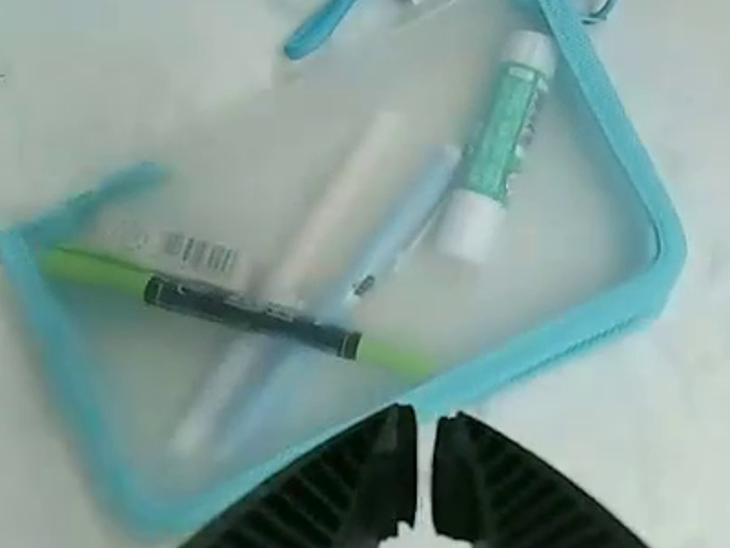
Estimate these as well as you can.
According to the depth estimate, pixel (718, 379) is 27 cm from the camera.
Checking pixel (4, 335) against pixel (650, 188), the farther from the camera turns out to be pixel (4, 335).
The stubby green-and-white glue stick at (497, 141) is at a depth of 30 cm.
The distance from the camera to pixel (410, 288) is 30 cm.
